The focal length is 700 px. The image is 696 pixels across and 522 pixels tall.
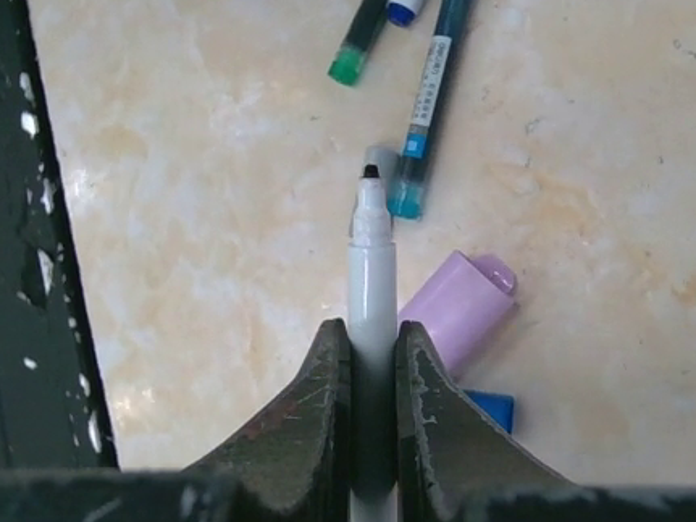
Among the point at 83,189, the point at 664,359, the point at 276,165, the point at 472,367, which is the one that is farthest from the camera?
the point at 83,189

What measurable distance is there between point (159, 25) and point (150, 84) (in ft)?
0.08

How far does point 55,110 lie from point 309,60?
11.1 cm

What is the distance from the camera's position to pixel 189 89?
265 mm

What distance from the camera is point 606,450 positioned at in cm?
20.2

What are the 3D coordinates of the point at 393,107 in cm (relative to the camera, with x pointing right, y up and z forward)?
(1.6, 5.2, 23.5)

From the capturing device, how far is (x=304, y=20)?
250 millimetres

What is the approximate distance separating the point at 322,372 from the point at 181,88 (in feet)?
0.61

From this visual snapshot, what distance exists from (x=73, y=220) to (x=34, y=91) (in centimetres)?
5.9

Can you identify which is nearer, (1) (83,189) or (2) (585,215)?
(2) (585,215)

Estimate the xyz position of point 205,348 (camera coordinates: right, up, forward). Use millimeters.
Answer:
(-50, -31, 253)

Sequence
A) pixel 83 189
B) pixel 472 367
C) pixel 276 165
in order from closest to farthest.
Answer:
pixel 472 367
pixel 276 165
pixel 83 189

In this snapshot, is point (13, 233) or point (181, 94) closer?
point (181, 94)

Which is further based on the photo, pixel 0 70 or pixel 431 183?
pixel 0 70

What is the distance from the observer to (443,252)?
0.738ft

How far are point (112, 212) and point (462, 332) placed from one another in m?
0.15

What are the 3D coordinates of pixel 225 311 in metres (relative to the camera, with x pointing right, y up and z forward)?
(-0.043, -0.018, 0.252)

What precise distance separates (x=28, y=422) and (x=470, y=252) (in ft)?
0.59

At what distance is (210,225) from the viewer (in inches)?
10.10

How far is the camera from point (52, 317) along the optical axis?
0.28 meters

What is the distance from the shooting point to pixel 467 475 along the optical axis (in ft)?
0.24

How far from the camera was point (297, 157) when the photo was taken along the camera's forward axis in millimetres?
246

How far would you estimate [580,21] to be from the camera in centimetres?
21.4
